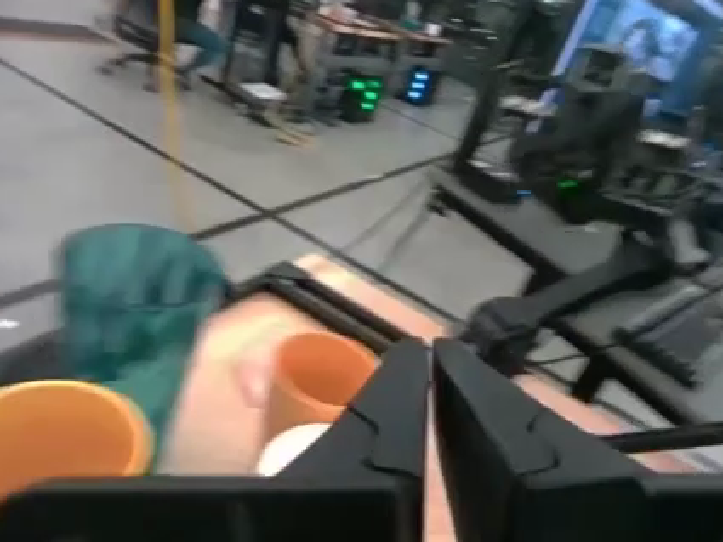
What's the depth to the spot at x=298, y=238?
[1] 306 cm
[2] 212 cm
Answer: 1
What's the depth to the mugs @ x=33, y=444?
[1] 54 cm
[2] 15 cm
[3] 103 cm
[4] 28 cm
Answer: 4
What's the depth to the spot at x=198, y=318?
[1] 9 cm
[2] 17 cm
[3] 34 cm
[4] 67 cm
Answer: 3
